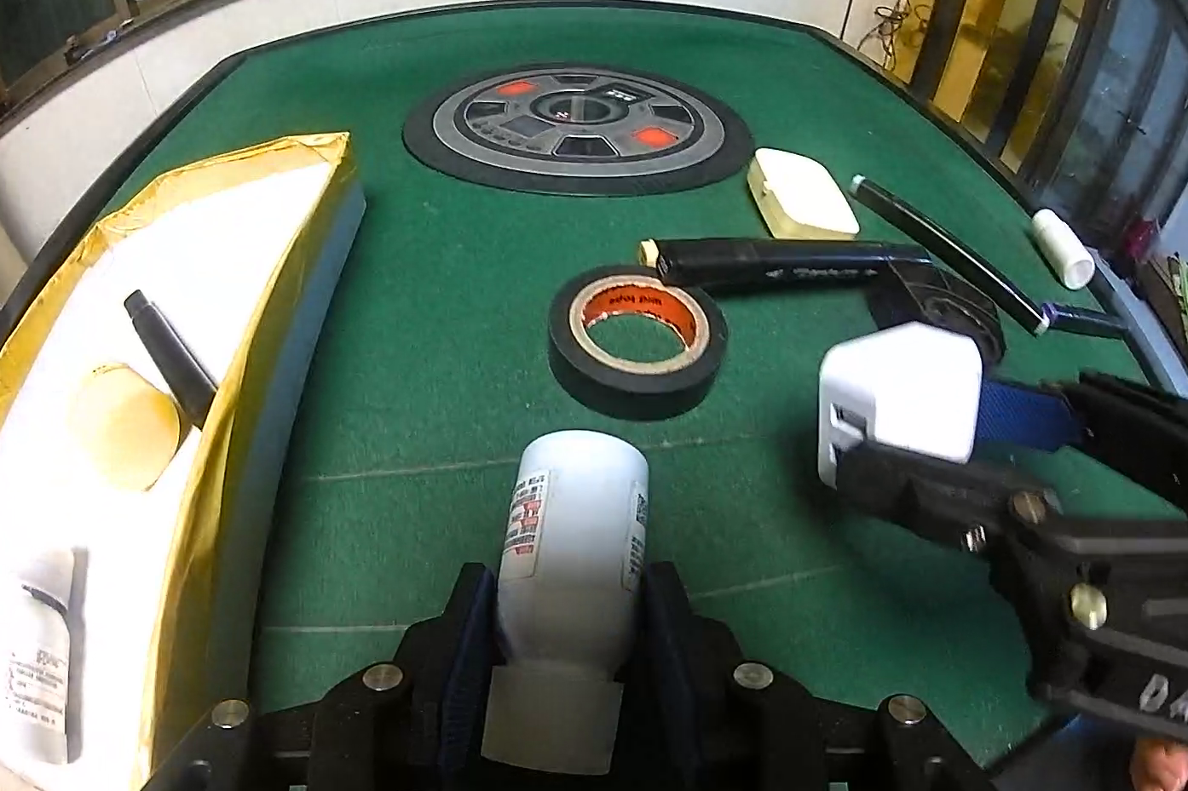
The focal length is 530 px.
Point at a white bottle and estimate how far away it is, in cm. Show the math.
Pixel: (573, 538)
Endpoints: (498, 591), (635, 611)
Span in pixels = √((635 - 498)² + (611 - 591)²) = 138 px
Real span ≈ 2.9 cm
Distance = focal length × real span / span in pixels = 530 × 2.9 / 138 = 11.1 cm
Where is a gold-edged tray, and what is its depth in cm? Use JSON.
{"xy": [286, 289], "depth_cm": 14.5}
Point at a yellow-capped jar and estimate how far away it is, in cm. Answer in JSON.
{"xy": [122, 427], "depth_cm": 12.6}
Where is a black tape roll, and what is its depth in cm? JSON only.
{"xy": [638, 339], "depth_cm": 18.8}
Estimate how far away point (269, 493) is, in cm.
13.9
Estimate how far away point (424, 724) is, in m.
0.071
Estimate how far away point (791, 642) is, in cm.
13.1
